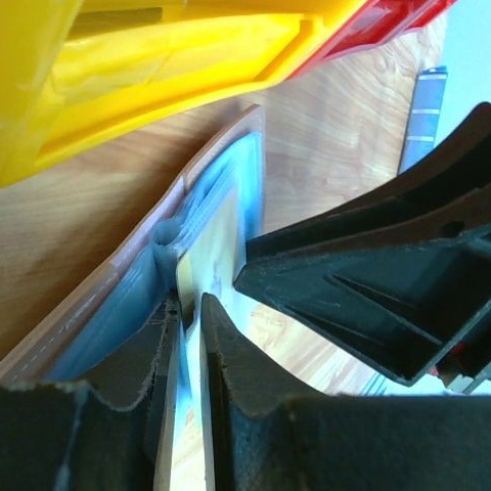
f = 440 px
- the yellow bin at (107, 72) L/R of the fingertips: left
- depth at the yellow bin (m): 0.071
